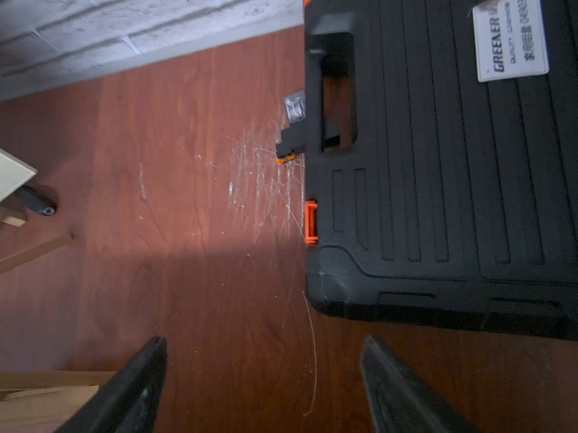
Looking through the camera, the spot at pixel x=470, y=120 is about 7.5 inches away.
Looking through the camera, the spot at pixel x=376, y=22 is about 8.4 inches away.
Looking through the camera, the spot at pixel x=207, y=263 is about 11.8 inches away.
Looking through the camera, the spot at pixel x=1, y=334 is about 14.2 inches away.
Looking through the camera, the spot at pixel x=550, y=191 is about 7.0 inches away.
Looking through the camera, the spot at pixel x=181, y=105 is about 13.3 inches away.
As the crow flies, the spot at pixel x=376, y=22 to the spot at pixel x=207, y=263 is 11.4 inches.
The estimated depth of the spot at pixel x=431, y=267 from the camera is 7.3 inches.
